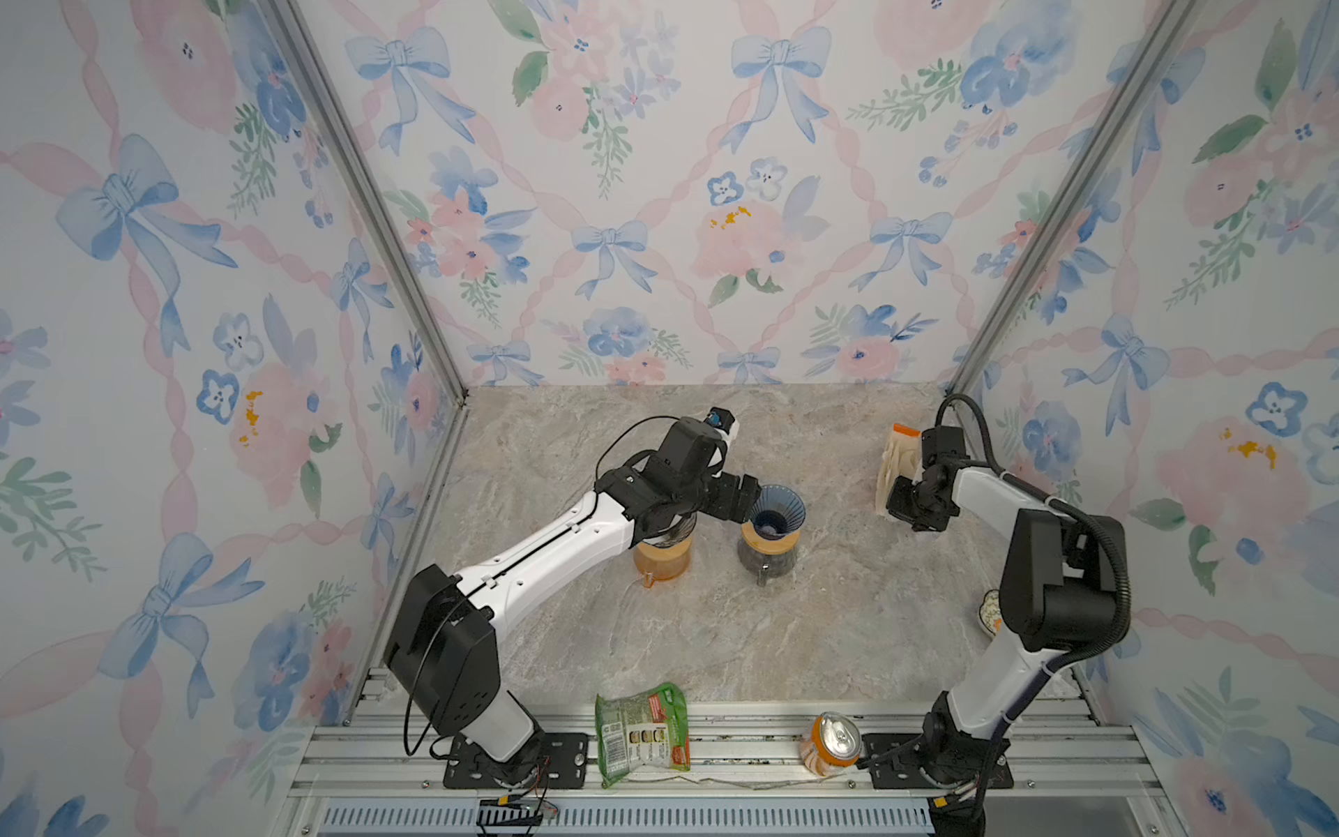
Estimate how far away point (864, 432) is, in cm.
116.2
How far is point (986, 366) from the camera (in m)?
1.165
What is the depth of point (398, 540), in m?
1.019
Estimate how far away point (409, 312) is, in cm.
105.1
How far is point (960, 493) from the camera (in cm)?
70.8
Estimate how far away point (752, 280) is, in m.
1.049
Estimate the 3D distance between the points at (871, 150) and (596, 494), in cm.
74.0
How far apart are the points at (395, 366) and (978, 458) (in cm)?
124.9
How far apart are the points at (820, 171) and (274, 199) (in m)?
0.820
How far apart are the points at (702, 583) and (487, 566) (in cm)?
52.7
